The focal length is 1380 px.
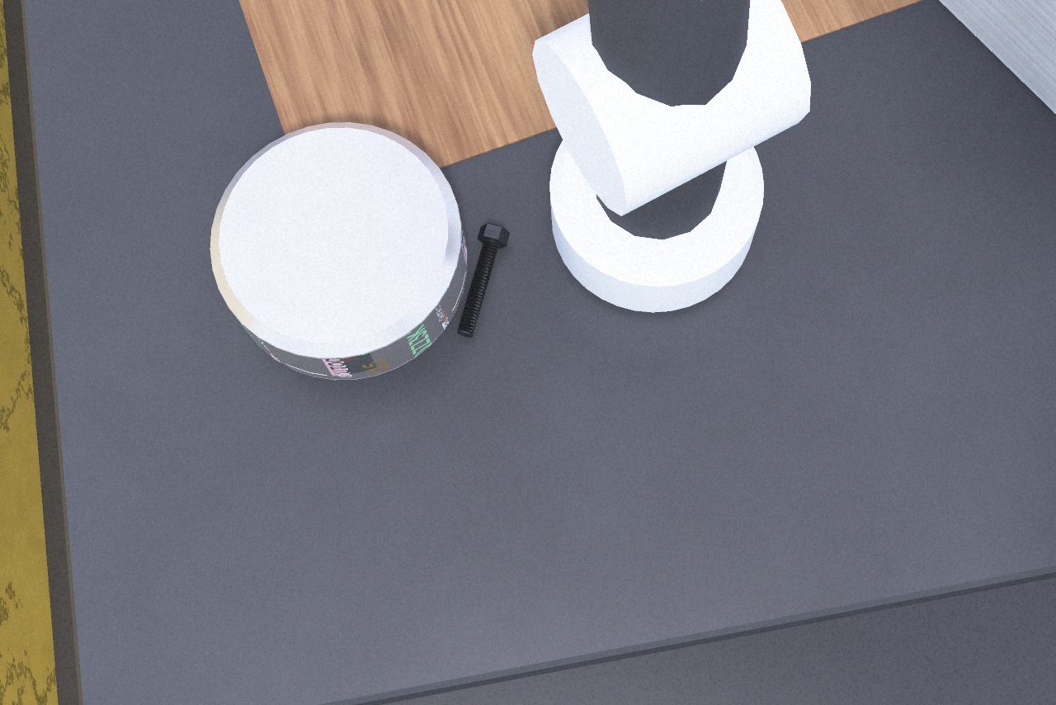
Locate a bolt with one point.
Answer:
[482,273]

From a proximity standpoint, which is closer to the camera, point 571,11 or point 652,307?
point 652,307

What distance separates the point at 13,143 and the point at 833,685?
2.850 ft

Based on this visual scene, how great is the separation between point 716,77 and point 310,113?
0.198m

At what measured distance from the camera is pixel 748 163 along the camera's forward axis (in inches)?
18.19

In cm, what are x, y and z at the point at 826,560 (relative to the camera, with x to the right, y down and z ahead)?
(9.9, 6.9, 45.8)

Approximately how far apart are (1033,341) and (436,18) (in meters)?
0.246

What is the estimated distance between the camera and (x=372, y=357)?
45.8 centimetres

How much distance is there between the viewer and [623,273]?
455 mm

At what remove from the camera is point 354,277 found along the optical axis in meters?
0.455

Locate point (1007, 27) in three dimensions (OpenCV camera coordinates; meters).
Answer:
(0.171, -0.116, 0.490)

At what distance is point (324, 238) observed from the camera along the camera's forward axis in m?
0.459

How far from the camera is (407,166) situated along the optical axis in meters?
0.465

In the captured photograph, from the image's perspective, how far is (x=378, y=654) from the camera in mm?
455

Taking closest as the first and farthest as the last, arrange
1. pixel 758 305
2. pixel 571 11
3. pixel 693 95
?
pixel 693 95
pixel 758 305
pixel 571 11

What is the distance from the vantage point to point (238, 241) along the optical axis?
460 mm

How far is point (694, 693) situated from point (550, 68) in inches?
31.90

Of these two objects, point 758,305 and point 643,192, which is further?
point 758,305
